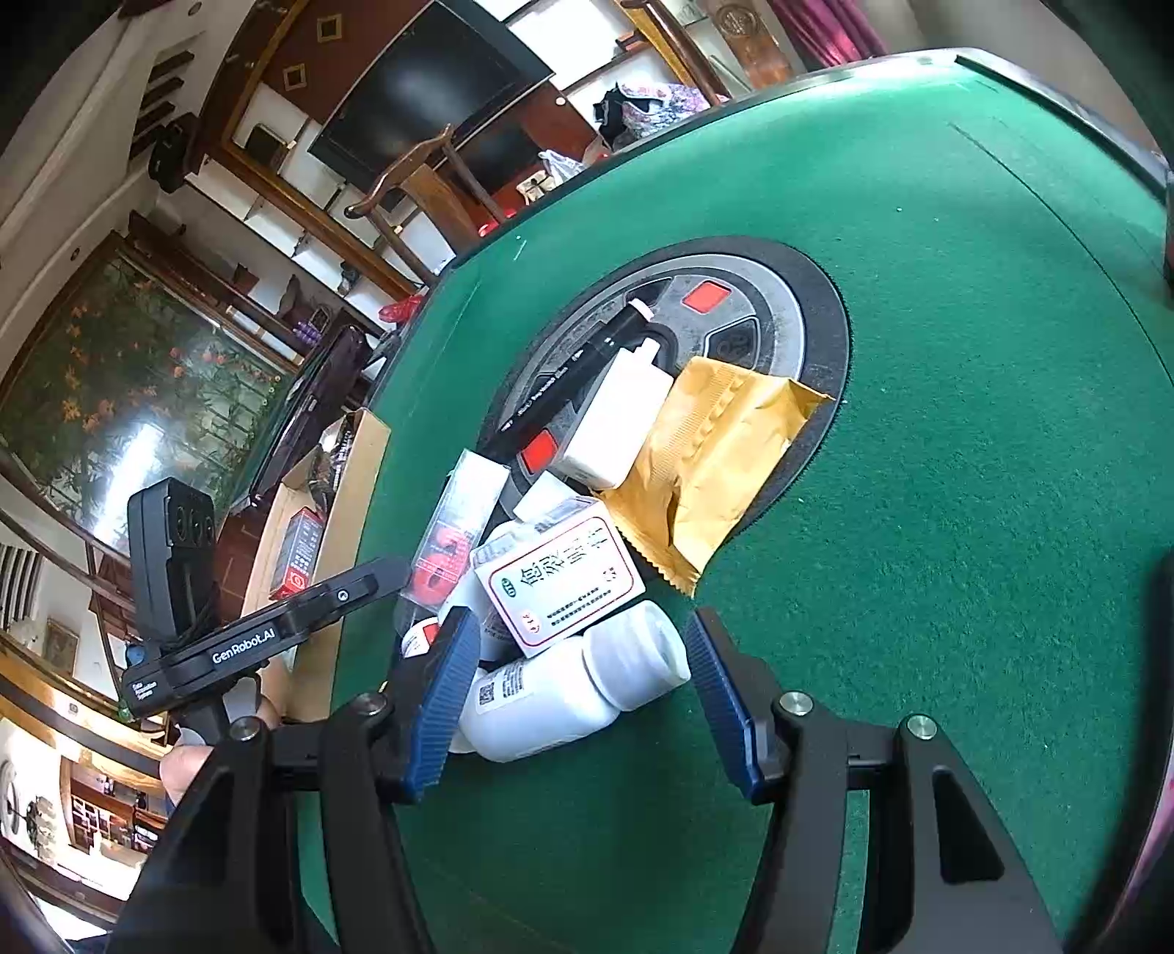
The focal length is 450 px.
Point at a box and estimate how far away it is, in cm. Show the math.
Position in the image: (564, 577)
Edges: (495, 608), (621, 539)
Apparent size = sqrt((621 - 495)^2 + (608 - 539)^2) = 144 px
True size: about 4.6 cm
Depth = focal length * true size / apparent size = 450 * 4.6 / 144 = 14.4 cm
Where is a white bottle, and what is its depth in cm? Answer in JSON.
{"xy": [548, 700], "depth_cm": 12.8}
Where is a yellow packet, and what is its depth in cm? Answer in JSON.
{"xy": [727, 422], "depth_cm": 13.7}
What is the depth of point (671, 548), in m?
0.139
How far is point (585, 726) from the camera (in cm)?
12.8
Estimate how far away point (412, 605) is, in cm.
22.6
